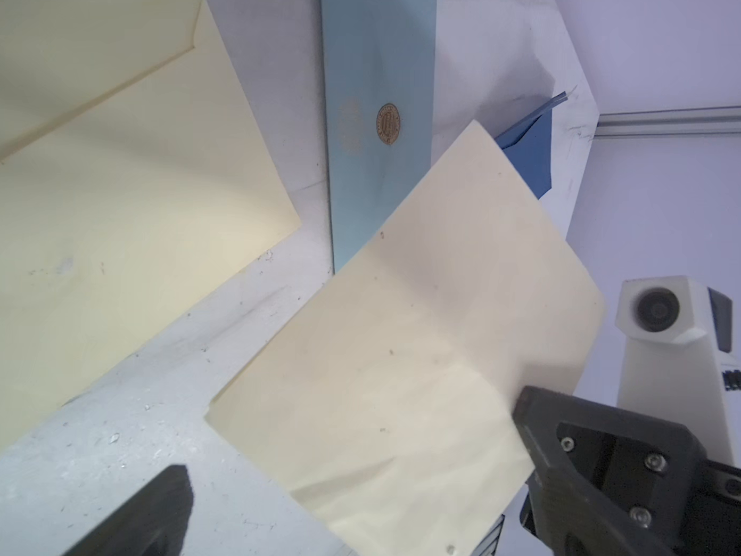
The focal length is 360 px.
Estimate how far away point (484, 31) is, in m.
0.317
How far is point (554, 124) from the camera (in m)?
0.480
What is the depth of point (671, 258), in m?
0.580
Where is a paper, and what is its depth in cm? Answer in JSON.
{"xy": [367, 408], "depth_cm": 11.5}
